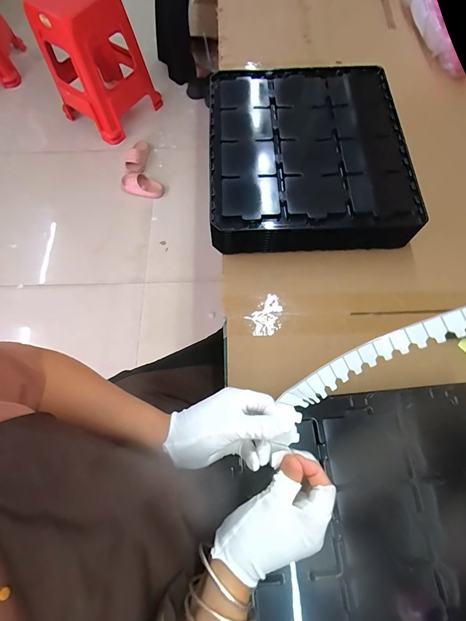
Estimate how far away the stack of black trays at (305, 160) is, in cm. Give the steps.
Opposite edges: (209, 203), (425, 205)
True size ≈ 41.0 cm
Size in pixels = sqrt((425 - 209)^2 + (205 - 203)^2) = 216 px
Focal length ≈ 310 px
Depth = focal length * true size / size in pixels = 310 * 41.0 / 216 = 58.8 cm
